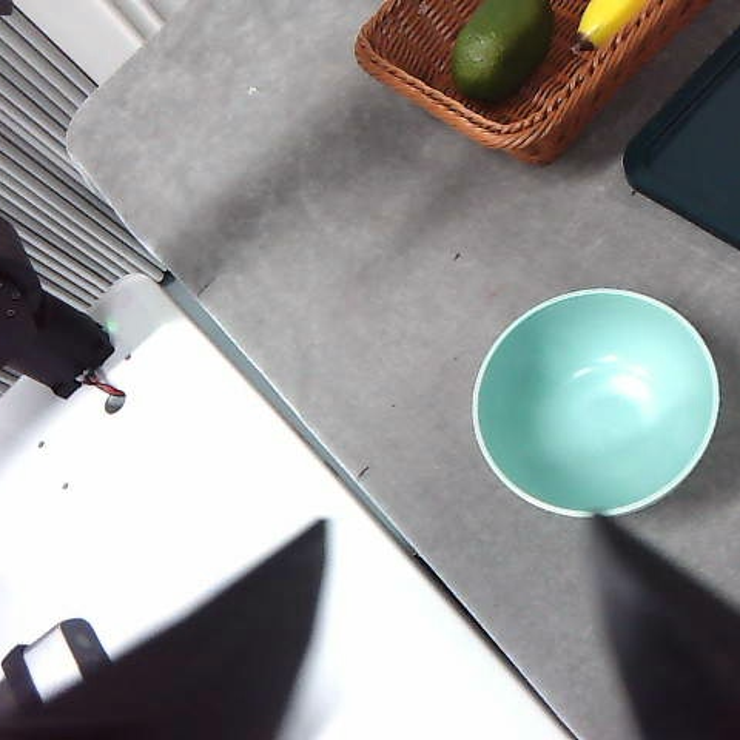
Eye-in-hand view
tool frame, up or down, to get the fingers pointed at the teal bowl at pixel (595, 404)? It's down.
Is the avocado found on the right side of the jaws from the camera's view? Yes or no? yes
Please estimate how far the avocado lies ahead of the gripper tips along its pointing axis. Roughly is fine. 40 cm from the fingertips.
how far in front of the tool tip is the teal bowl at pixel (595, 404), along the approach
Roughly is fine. 25 cm ahead.
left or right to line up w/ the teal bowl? Right.
